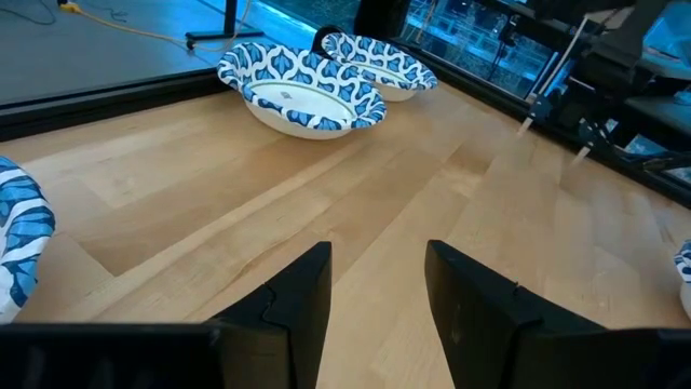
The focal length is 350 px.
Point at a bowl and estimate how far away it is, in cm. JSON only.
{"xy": [308, 95], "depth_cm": 43.1}
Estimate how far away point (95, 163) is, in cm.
24.7
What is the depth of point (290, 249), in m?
0.245
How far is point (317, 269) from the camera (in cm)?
8.4
